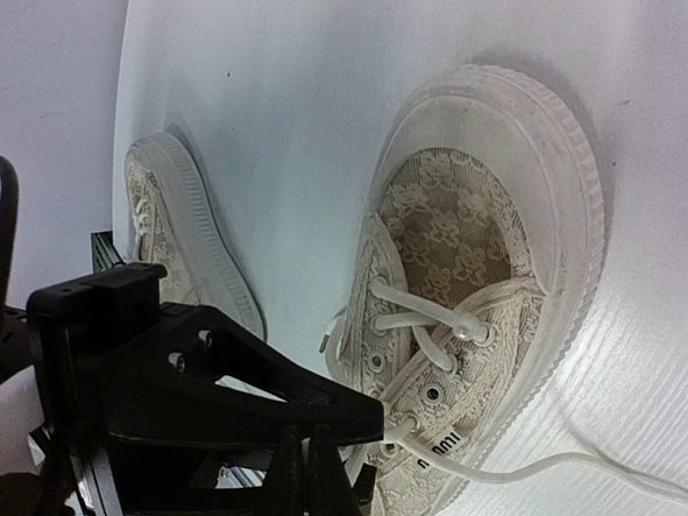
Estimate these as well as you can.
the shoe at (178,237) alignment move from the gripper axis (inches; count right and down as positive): [-4.3, 2.2]
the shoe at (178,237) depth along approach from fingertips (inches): 8.9
